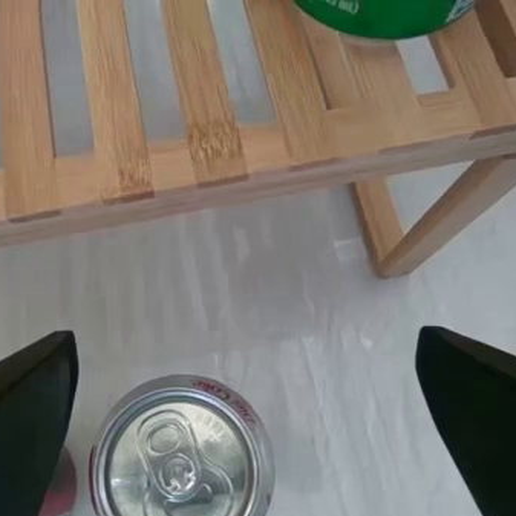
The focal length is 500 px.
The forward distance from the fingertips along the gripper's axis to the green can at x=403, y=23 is 6.1 centimeters.
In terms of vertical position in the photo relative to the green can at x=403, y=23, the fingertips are further down.
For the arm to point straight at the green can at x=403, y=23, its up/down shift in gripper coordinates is 7.3 centimeters up.
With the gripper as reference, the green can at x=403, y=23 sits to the right.
